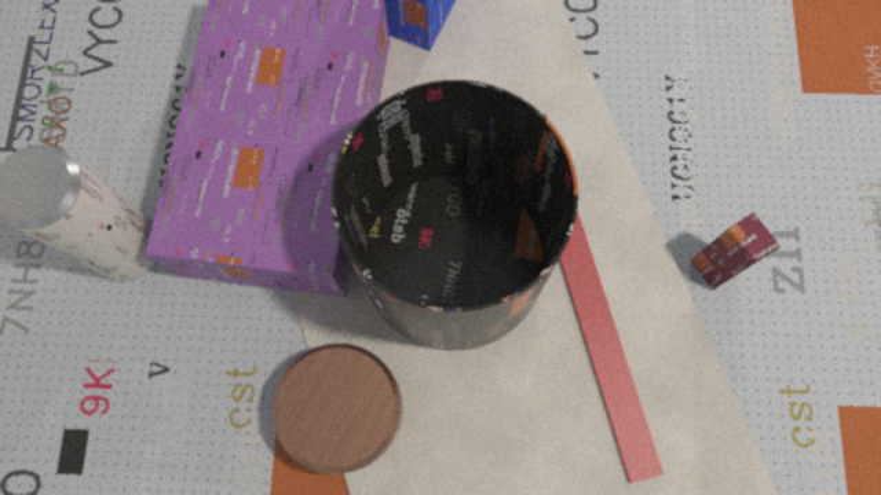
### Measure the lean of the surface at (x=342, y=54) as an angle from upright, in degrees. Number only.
90

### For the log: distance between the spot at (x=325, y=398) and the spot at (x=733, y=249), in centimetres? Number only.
28.3

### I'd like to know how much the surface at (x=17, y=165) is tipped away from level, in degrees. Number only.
0

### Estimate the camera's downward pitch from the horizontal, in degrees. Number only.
74

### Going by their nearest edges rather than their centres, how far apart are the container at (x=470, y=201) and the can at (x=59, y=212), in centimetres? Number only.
15.0

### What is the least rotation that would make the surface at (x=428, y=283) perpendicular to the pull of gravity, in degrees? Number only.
0

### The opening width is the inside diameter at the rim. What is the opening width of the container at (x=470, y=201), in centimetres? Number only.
13.2

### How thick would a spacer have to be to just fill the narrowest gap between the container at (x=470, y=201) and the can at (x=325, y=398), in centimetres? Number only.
2.3

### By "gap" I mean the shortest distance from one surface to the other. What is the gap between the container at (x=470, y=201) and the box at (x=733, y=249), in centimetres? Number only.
10.7

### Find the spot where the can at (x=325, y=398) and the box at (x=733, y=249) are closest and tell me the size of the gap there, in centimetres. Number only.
23.3

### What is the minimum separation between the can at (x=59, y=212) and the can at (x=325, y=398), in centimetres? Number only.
13.6

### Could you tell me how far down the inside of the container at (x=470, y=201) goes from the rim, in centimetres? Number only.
14.4

